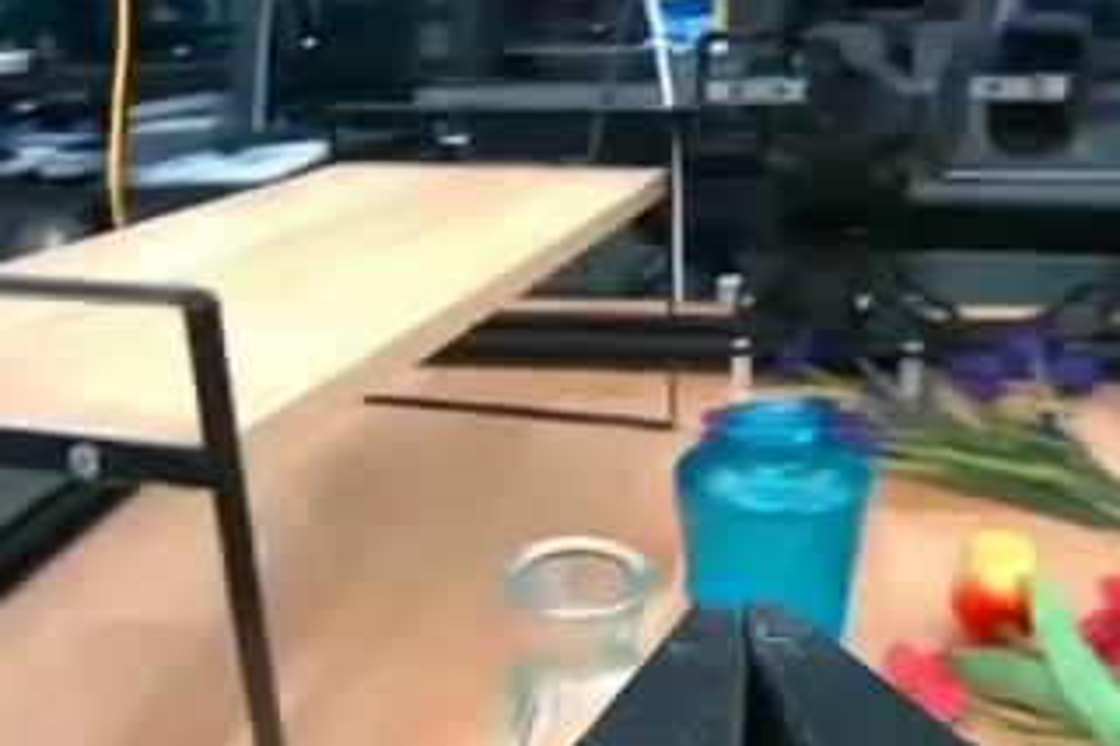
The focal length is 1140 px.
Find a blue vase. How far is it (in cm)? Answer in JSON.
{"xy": [771, 485], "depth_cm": 39.1}
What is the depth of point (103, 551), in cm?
54.8
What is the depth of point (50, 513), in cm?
56.1
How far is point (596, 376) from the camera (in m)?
0.757
